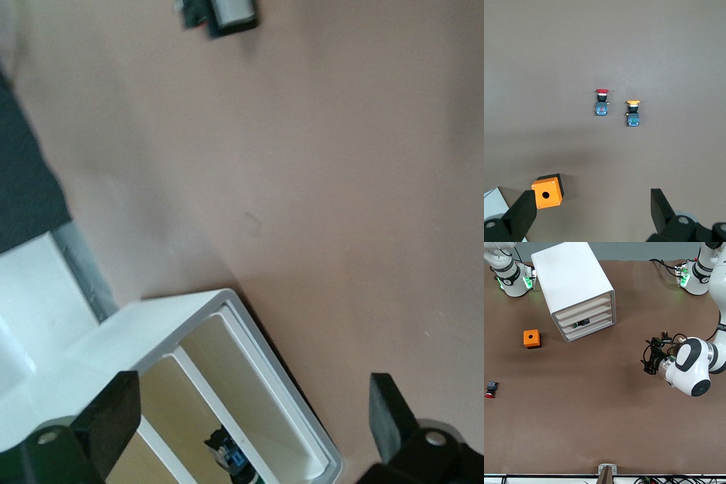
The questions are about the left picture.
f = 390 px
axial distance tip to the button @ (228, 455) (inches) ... 9.3
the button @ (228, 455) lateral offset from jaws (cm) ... left 4.5
